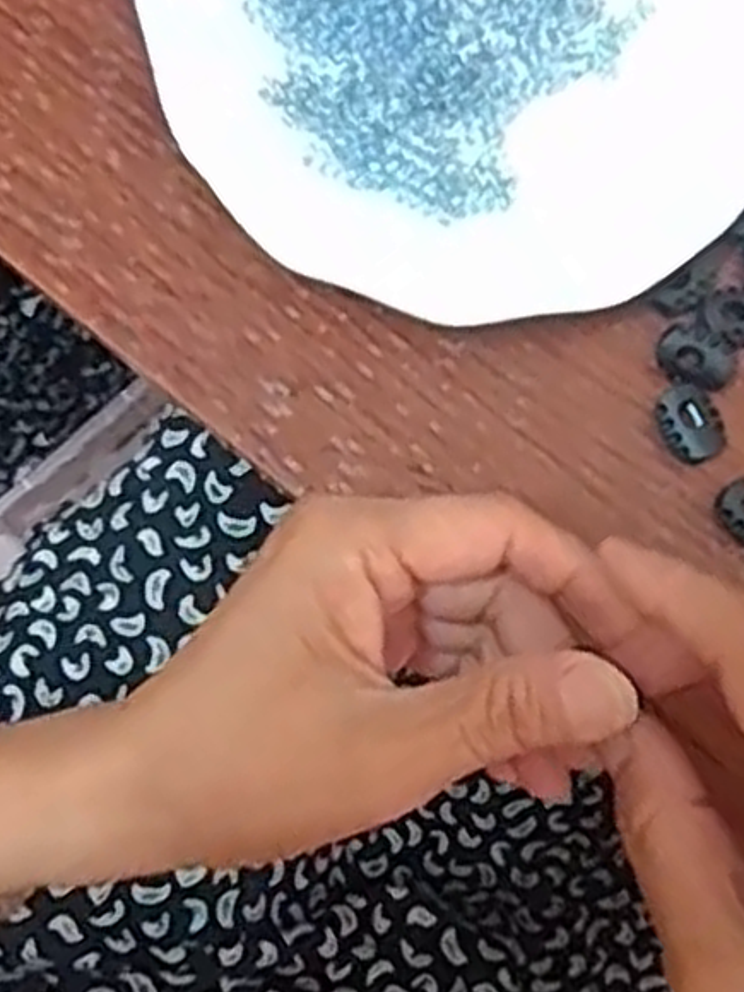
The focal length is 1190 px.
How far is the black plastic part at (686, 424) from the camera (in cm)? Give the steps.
Endpoints: (689, 384), (689, 465)
Real size ≈ 2.3 cm
Size in pixels = 465 − 384 = 81 px
Depth = focal length × real size ÷ size in pixels = 1190 × 2.3 ÷ 81 = 33.8 cm
